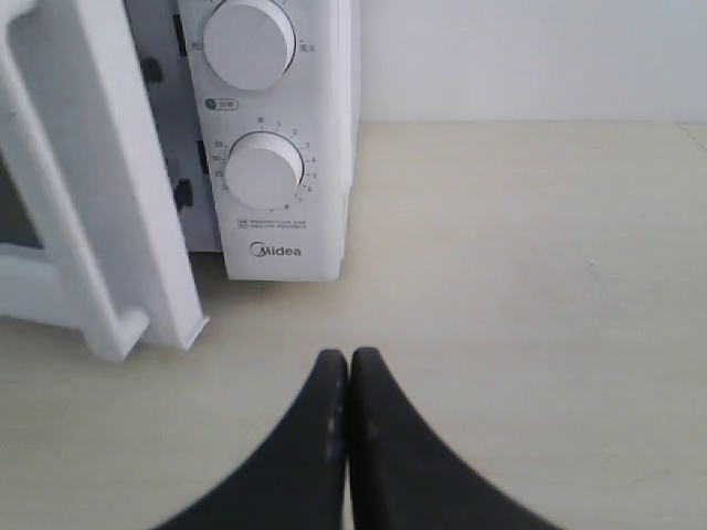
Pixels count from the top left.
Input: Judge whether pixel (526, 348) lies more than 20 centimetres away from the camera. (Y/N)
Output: Y
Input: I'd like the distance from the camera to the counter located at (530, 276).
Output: about 42.3 centimetres
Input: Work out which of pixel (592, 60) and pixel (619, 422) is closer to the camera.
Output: pixel (619, 422)
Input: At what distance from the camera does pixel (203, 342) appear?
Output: about 36.8 centimetres
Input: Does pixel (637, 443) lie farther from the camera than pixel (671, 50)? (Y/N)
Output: N
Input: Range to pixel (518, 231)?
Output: about 47.4 centimetres
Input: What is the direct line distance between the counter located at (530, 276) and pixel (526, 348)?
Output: about 7.9 centimetres
